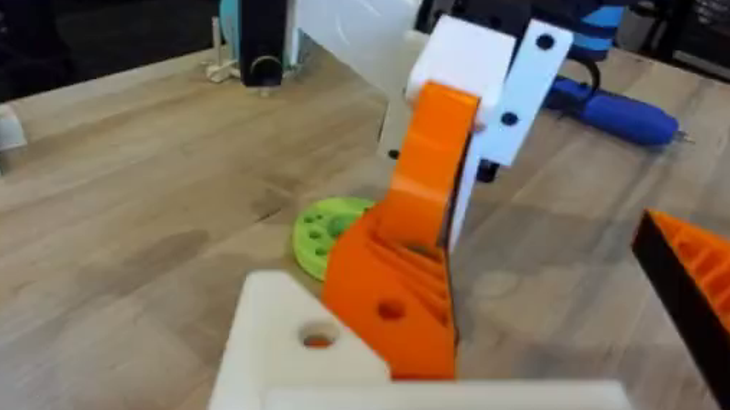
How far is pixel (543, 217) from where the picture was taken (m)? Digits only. 0.49
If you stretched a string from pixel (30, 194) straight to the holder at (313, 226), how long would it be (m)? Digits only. 0.24
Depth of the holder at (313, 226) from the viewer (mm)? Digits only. 416
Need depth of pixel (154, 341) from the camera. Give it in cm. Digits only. 34
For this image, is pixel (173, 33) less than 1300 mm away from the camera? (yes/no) no
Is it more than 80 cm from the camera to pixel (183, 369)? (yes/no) no
